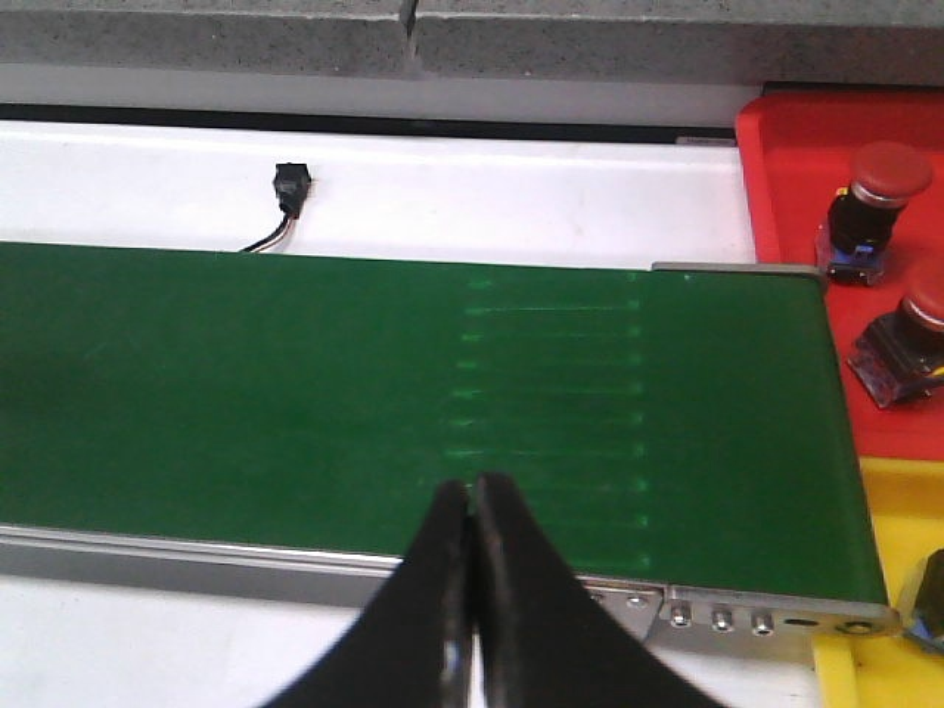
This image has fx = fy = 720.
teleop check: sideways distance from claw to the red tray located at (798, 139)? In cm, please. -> 20.8 cm right
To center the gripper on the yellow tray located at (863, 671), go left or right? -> right
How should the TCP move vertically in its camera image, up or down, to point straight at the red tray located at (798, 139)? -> up
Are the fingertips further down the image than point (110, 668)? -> no
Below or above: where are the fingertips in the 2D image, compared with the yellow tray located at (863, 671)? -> above
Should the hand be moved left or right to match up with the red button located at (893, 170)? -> right
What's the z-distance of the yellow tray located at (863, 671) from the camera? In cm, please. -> 30.2 cm
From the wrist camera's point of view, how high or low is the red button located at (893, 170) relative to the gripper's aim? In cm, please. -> 2.1 cm up
